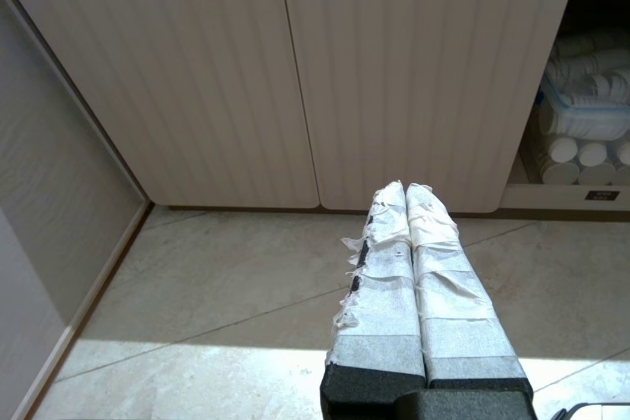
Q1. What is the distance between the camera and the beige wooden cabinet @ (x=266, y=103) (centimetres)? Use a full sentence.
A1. Relative to the camera, the beige wooden cabinet @ (x=266, y=103) sits at a depth of 73.3 cm.

